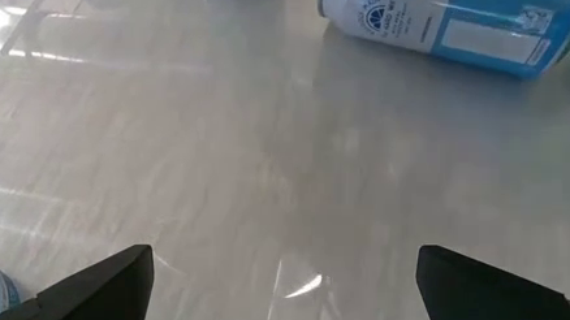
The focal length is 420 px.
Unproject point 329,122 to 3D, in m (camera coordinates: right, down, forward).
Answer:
(0.023, -0.019, 0.225)

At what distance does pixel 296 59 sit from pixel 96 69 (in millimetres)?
119

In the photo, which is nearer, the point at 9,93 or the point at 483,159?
the point at 483,159

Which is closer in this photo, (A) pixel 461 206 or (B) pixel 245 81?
(A) pixel 461 206

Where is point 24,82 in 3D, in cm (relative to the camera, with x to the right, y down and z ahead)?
(-15.8, -4.7, 24.7)

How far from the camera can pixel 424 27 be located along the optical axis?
210 millimetres

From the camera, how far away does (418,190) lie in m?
0.202

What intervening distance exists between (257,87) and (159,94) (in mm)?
56

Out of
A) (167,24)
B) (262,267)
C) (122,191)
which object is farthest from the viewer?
(167,24)

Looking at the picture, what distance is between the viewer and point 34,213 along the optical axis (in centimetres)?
19.7

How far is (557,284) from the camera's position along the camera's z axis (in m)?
0.177

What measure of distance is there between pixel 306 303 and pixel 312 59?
141 mm

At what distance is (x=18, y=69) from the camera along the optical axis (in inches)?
9.93

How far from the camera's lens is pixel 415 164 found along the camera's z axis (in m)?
0.210

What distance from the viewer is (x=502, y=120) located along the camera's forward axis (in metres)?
0.224

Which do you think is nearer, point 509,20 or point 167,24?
point 509,20

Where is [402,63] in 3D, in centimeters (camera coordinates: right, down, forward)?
(6.5, -5.4, 24.7)

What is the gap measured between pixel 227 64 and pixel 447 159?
131 millimetres

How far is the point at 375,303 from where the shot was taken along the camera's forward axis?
0.173m

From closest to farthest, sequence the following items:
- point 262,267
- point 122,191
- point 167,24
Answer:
point 262,267 → point 122,191 → point 167,24

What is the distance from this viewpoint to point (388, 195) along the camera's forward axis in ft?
0.658

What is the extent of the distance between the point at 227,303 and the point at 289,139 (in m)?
0.088

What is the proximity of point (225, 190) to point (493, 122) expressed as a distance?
14.0 cm
